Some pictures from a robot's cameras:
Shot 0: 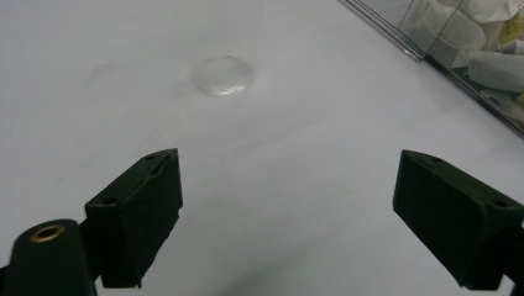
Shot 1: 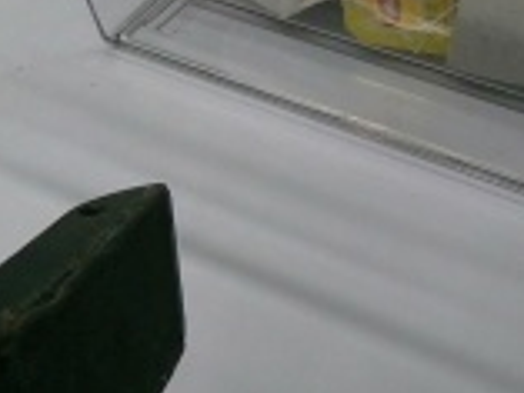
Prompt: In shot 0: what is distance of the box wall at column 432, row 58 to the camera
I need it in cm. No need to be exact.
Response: 24

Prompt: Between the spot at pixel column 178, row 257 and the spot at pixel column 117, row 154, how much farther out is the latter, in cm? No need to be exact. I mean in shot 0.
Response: 3

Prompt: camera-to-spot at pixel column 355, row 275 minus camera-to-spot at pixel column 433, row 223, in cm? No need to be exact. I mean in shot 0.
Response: 7

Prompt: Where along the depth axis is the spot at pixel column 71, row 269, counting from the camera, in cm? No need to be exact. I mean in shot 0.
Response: 5

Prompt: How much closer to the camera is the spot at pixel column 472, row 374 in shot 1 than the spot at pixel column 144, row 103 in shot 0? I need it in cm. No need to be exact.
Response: 5

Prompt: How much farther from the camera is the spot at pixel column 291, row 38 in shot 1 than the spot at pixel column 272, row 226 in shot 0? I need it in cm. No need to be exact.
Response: 7

